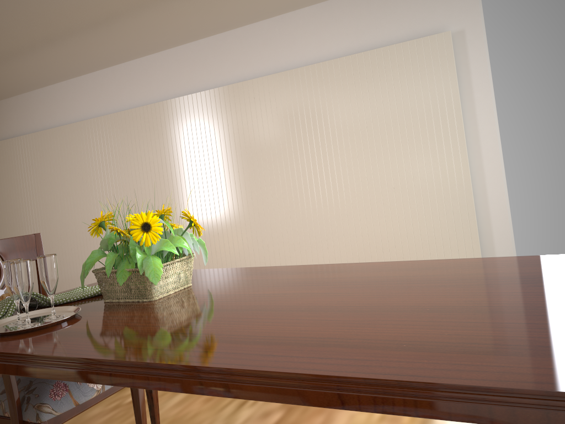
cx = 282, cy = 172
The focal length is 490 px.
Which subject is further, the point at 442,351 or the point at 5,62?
the point at 5,62

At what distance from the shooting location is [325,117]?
3982mm

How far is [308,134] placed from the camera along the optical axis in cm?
406

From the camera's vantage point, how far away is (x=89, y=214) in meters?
5.25

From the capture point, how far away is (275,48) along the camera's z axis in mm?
4246

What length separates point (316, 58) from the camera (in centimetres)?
407

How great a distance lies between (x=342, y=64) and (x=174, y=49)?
1.77 m

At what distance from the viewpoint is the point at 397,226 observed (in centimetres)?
375

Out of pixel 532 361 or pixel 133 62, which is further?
pixel 133 62

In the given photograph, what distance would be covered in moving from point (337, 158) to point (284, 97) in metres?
0.70

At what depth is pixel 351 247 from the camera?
12.9 ft

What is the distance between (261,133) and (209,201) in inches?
32.9

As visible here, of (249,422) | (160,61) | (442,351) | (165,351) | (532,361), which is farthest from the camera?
(160,61)

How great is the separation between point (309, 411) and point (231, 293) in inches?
50.1

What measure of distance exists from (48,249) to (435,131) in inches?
175

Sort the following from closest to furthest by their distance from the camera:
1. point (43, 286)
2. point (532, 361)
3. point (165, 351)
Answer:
point (532, 361) → point (165, 351) → point (43, 286)

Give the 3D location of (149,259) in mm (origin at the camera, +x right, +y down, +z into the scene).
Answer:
(-318, 208, 1169)

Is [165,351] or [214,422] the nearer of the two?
[165,351]

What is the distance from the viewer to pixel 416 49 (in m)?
3.63

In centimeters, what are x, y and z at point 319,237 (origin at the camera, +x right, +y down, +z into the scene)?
(30, 54, 405)

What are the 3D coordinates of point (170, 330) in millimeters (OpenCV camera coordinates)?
(-210, 294, 910)

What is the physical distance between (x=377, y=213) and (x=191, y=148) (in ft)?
6.12

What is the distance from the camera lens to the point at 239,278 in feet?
4.42
